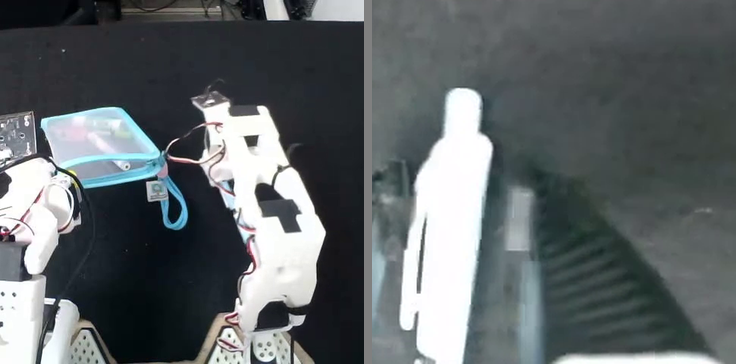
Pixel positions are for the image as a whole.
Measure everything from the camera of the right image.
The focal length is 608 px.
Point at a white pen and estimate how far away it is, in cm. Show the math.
Pixel: (442, 247)
Edge pixels: (403, 256), (476, 266)
Span in the image = sqrt((476 - 403)**2 + (266 - 256)**2) = 74 px
Actual span ~ 1.6 cm
Depth = focal length * actual span / span in the image = 608 * 1.6 / 74 = 13.1 cm
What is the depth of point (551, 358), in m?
0.087
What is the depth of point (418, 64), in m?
0.107
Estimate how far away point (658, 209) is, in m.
0.120
